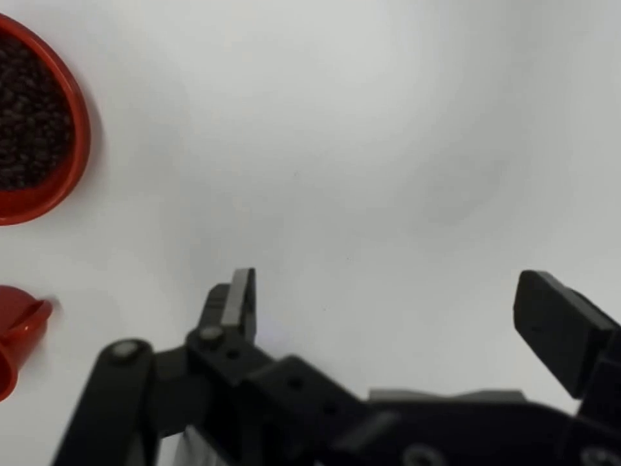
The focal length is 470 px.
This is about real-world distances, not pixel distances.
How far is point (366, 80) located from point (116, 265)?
300mm

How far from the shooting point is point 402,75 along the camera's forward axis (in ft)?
1.352

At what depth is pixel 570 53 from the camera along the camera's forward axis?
0.413 m

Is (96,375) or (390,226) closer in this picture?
(96,375)

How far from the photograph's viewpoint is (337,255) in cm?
47.9

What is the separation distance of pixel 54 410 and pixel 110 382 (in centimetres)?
54.6

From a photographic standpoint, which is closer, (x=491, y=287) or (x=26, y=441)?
(x=491, y=287)

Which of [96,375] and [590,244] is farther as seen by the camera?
[590,244]

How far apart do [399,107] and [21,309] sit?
41.2cm

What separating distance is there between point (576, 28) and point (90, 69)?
410 mm

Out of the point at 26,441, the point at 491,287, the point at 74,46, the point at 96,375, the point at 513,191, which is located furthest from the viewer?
the point at 26,441

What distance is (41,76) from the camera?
36.7 cm

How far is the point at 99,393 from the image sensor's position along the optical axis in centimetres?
9.3

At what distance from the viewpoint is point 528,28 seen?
0.403 metres

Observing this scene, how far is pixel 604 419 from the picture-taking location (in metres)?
0.085

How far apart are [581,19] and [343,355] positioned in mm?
388

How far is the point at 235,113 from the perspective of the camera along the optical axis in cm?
41.7

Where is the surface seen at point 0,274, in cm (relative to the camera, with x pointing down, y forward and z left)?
(4.2, 47.1, 31.4)

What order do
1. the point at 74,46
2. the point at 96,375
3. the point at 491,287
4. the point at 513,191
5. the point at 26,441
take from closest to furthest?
the point at 96,375
the point at 74,46
the point at 513,191
the point at 491,287
the point at 26,441

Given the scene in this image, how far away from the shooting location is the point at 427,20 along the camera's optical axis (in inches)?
15.60

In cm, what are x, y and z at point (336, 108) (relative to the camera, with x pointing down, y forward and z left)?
(-11.0, 42.0, -2.2)

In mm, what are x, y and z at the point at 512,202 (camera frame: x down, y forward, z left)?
(-29, 464, -194)

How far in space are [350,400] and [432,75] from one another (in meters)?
0.378
